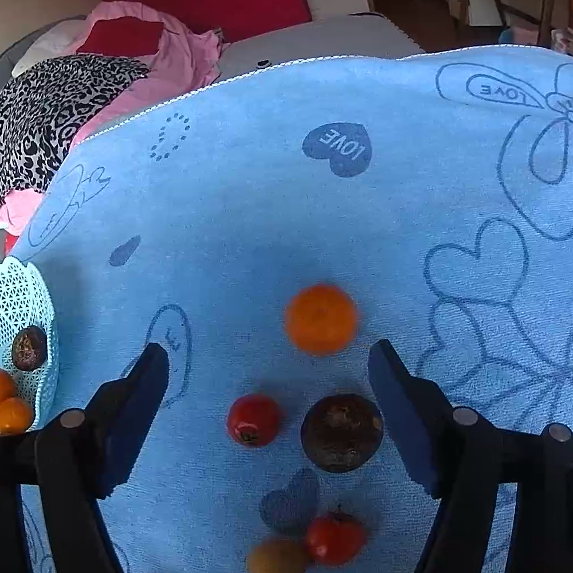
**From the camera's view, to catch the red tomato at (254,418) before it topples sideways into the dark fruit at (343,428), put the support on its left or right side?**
right

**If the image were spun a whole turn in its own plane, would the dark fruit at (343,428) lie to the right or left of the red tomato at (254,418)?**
right

